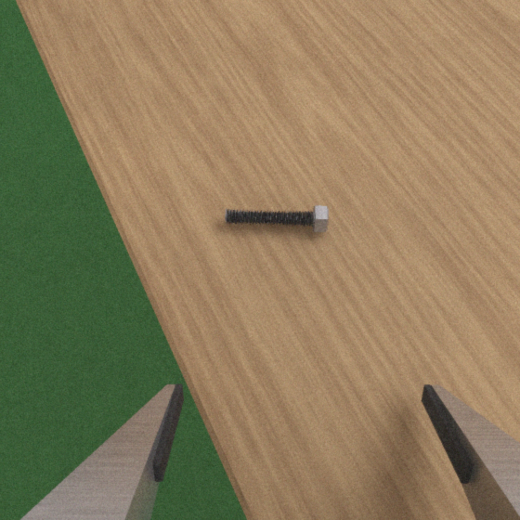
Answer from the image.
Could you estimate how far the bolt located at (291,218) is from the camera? about 0.151 m
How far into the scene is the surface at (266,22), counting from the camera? about 0.204 m
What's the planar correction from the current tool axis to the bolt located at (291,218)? 0.002 m left; 0.039 m up
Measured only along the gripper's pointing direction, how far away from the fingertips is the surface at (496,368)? about 0.013 m
